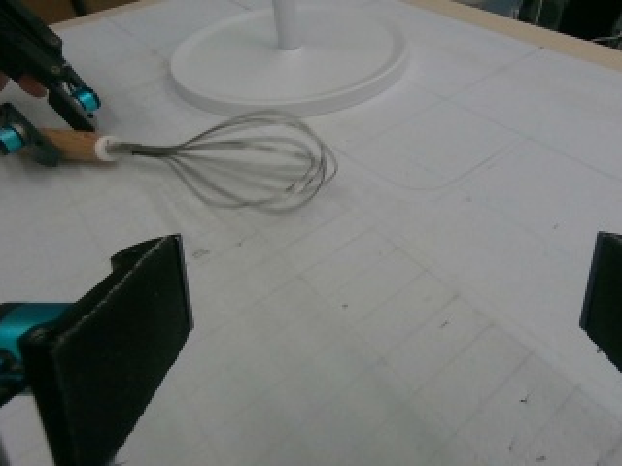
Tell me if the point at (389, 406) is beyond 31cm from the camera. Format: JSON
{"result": false}

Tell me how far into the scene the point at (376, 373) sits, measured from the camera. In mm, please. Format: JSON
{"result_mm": 168}

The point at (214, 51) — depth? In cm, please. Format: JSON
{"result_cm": 38.6}

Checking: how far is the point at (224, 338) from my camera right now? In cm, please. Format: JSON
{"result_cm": 18.7}

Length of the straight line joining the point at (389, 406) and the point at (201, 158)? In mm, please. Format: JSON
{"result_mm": 201}

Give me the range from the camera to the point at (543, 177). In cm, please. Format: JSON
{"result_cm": 23.9}

